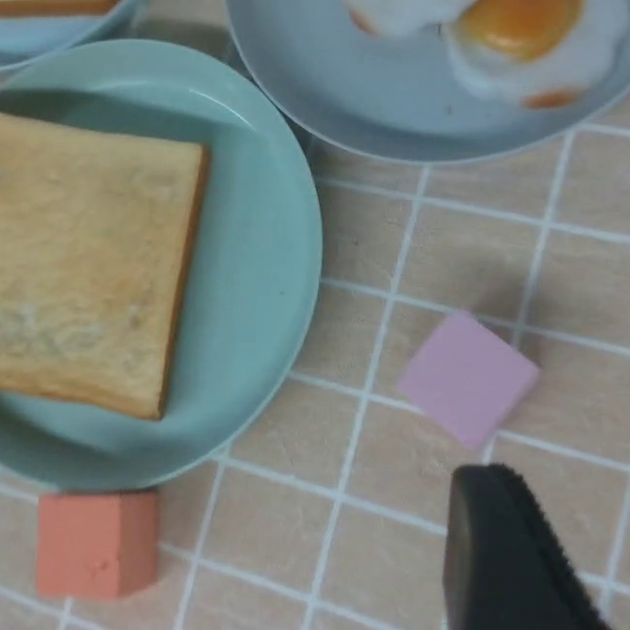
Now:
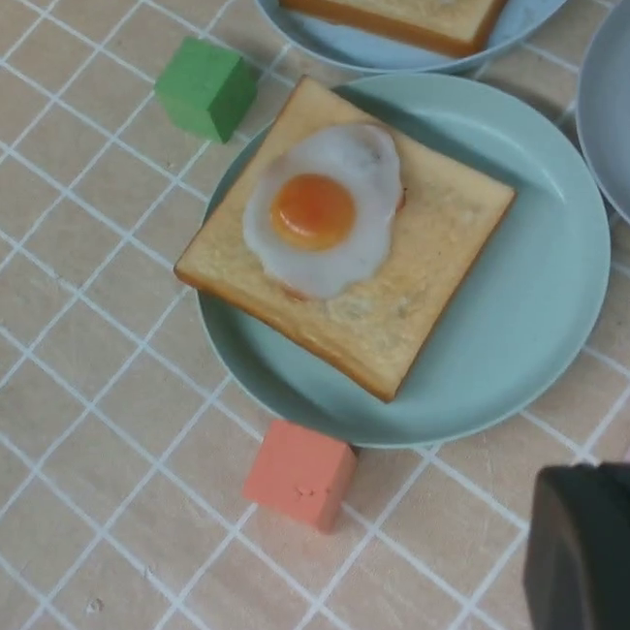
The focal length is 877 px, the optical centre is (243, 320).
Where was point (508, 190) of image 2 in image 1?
[195, 147]
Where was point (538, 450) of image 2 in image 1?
[323, 409]
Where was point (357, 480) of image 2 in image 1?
[163, 515]
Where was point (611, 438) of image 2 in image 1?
[387, 369]
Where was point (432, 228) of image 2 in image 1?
[133, 219]
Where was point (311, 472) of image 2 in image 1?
[95, 539]
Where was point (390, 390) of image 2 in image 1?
[152, 410]
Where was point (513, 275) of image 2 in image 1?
[239, 233]
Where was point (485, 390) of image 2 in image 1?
[251, 367]
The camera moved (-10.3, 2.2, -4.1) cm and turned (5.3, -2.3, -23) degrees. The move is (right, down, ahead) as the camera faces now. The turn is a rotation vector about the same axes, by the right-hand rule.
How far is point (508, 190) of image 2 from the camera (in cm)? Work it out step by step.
Same point in image 1: (195, 147)
Lens distortion: small
With the camera's turn undone = (195, 147) rotated by (-5.3, 2.3, 23) degrees = (284, 230)
Disparity in x = 284 - 508 = -224 px
Pixels from centre = 284 - 243 = 41 px
Depth = (focal length * move right - pixels from centre * move ahead) / disparity = (877 * (-10.3) - 41 * (-4.1)) / (-224) = (-9033.1 - (-168.1)) / (-224) = -8865 / (-224) = 39.6 cm
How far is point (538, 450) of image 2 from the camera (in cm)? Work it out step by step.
Same point in image 1: (323, 409)
Lens distortion: small
With the camera's turn undone = (323, 409) rotated by (-5.3, 2.3, 23) degrees = (301, 522)
Disparity in x = 301 - 538 = -237 px
Pixels from centre = 301 - 243 = 58 px
Depth = (focal length * move right - pixels from centre * move ahead) / disparity = (877 * (-10.3) - 58 * (-4.1)) / (-237) = (-9033.1 - (-237.8)) / (-237) = -8795.3 / (-237) = 37.1 cm
